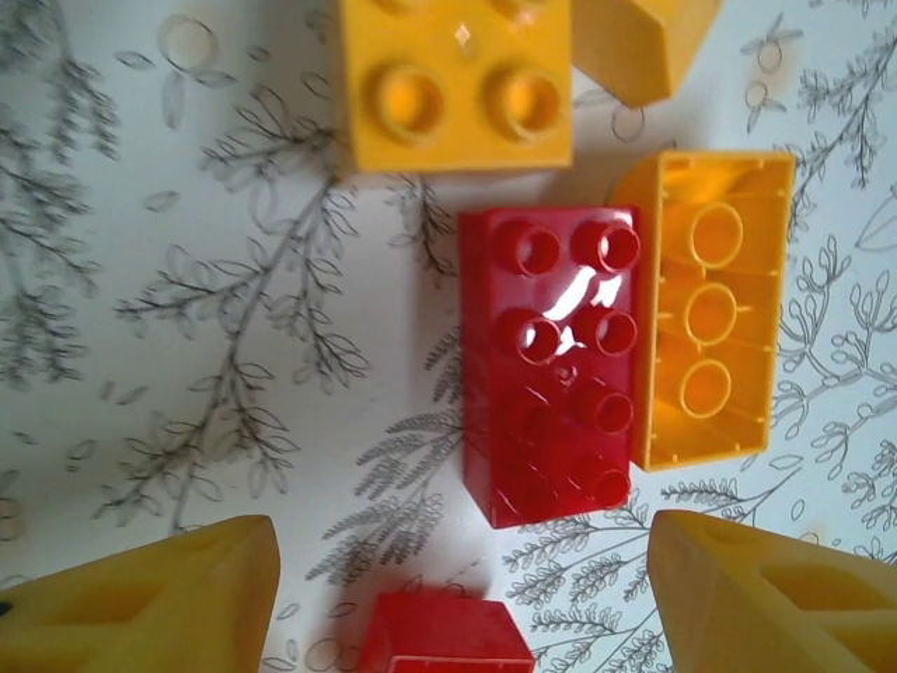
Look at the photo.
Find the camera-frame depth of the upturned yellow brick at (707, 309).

0.11 m

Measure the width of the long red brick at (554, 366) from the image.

0.04 m

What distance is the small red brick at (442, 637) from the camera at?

0.11 m

